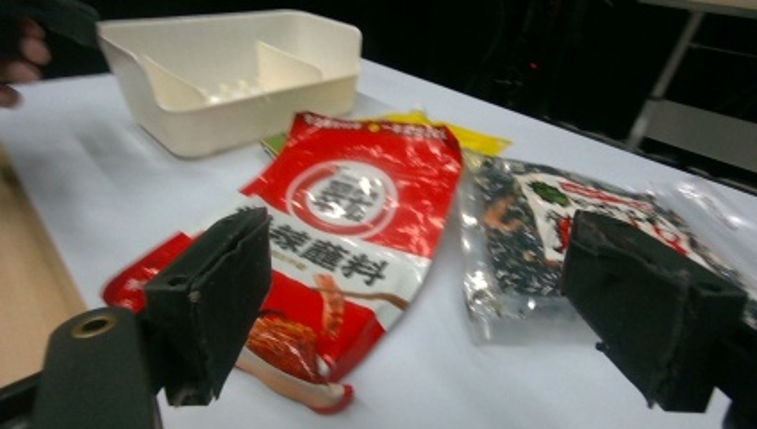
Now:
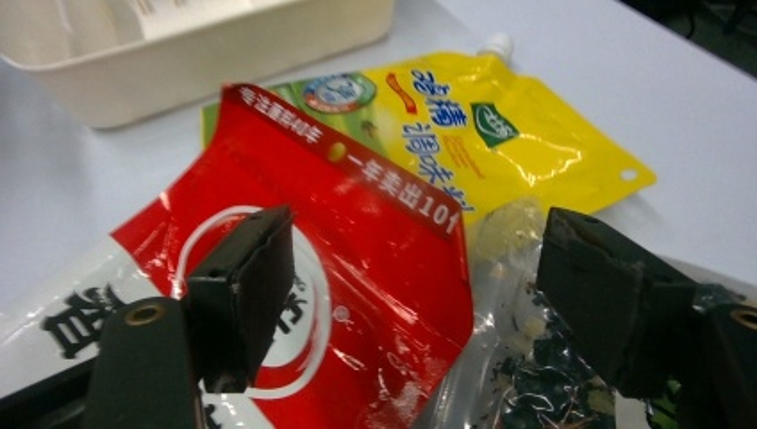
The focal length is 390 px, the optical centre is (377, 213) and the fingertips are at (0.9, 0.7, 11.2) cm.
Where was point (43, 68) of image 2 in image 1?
[184, 109]
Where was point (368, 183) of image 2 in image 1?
[397, 134]
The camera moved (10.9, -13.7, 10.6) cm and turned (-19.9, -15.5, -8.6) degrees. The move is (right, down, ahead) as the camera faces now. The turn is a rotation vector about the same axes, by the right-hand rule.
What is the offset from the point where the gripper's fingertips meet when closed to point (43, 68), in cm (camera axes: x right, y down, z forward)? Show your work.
In image 1: (184, 109)
Lens distortion: small
With the camera's turn undone = (184, 109) rotated by (19.9, 15.5, 8.6) degrees = (310, -64)
Shift in x = 310 - 43 = 267 px
Pixels from centre = 310 - 377 = -67 px
Depth = (focal length * move right - pixels from centre * move ahead) / shift = (390 * 10.9 - (-67) * 10.6) / 267 = (4251 - (-710.2)) / 267 = 4961.2 / 267 = 18.6 cm
Right of the camera ~ -16.1 cm
Down from the camera ~ -7.0 cm
From the fingertips = (right, down, depth) - fingertips = (-16.1, -7.0, 18.6) - (0.9, 0.7, 11.2) = (-17.0, -7.7, 7.4) cm
Between the fingers? no
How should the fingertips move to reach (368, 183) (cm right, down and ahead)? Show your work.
In image 1: (397, 134)
Lens distortion: small
With the camera's turn undone = (397, 134) rotated by (19.9, 15.5, 8.6) degrees = (546, -21)
Shift in y = -21 - 183 = -204 px
Pixels from centre = -21 - 213 = -234 px
Depth = (focal length * move down - pixels from centre * move ahead) / shift = (390 * (-13.7) - (-234) * 10.6) / (-204) = (-5343 - (-2480.4)) / (-204) = -2862.6 / (-204) = 14.0 cm
Right of the camera = (x - centre x) * depth / focal length = (368 - 377) * 14.0 / 390 = -0.3 cm
Down from the camera = (y - centre y) * depth / focal length = (183 - 213) * 14.0 / 390 = -1.1 cm
From the fingertips = (right, down, depth) - fingertips = (-0.3, -1.1, 14.0) - (0.9, 0.7, 11.2) = (-1.2, -1.8, 2.8) cm
Between the fingers? no
